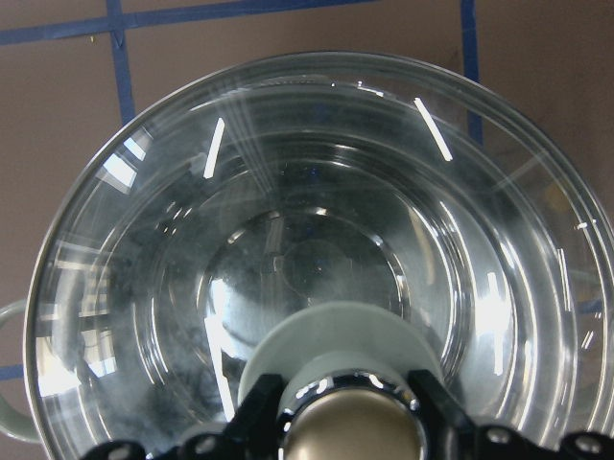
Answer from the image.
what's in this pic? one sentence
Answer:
A close top-down view of a round, clear, shiny lid or cover with a gold-coloured knob at the dark gripper, above a brown surface with blue lines.
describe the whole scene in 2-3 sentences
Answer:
A large round transparent piece fills most of the view, with bright light reflections and concentric rings visible through it. At the bottom, dark gripper parts surround a gold-coloured knob with a shiny metal rim, and a pale curved handle shows at the left edge. The surface underneath is brown with blue lines crossing it.
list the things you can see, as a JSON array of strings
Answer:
["round clear lid or cover", "gold-coloured knob with shiny rim", "dark gripper parts", "pale curved handle", "brown surface with blue lines"]
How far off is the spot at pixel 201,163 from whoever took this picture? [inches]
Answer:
About 8.0 inches
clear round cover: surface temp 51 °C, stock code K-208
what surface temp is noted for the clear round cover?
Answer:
51 °C
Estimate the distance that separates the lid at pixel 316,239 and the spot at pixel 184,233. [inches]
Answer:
About 2.8 inches
